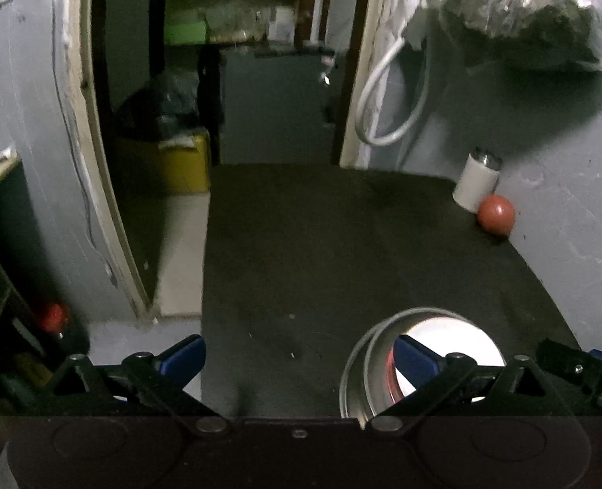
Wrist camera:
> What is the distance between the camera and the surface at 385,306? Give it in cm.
29.5 centimeters
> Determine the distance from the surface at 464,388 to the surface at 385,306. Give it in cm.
22.5 centimeters
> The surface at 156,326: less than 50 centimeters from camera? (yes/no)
No
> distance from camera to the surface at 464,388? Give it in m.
0.073 meters
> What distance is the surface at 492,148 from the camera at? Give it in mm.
456 millimeters
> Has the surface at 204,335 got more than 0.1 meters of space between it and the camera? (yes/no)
Yes
